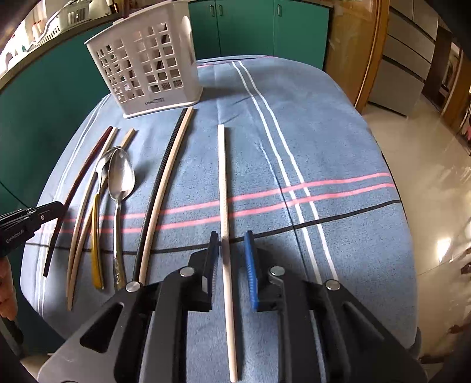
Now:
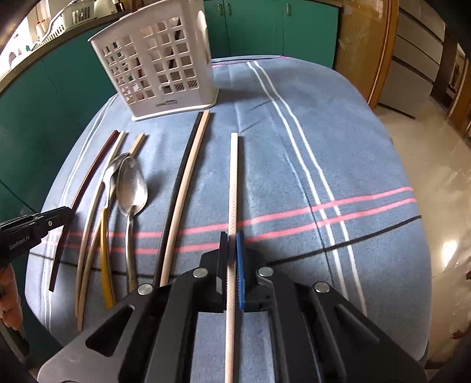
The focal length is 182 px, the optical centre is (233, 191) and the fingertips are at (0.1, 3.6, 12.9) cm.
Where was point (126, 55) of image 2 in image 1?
[118, 57]
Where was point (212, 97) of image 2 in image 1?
[196, 95]
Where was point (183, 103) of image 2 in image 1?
[169, 101]
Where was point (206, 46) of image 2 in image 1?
[190, 49]
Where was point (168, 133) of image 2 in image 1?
[155, 127]
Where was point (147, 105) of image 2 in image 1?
[137, 103]
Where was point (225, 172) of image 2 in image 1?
[204, 159]
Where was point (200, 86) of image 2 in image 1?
[184, 85]
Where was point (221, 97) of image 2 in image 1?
[205, 94]
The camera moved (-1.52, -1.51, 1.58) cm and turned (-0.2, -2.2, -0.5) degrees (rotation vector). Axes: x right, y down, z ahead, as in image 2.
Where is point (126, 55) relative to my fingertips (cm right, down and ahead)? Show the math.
In image 1: (118, 57)
Lens distortion: too large to triangulate
Depth: about 14.1 cm
Right of the camera: about -12.7 cm
Down from the camera: about -16.2 cm
From the fingertips = (right, down, depth) - fingertips = (-12.7, -16.2, 14.1) - (0.1, 3.6, 12.9) = (-12.8, -19.8, 1.2) cm
Between the fingers? no
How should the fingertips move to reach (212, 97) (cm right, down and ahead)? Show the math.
In image 1: (196, 95)
Lens distortion: too large to triangulate
Depth: about 21.9 cm
Right of the camera: about -2.8 cm
Down from the camera: about -12.6 cm
From the fingertips = (right, down, depth) - fingertips = (-2.8, -12.6, 21.9) - (0.1, 3.6, 12.9) = (-2.9, -16.2, 9.0) cm
Between the fingers? no
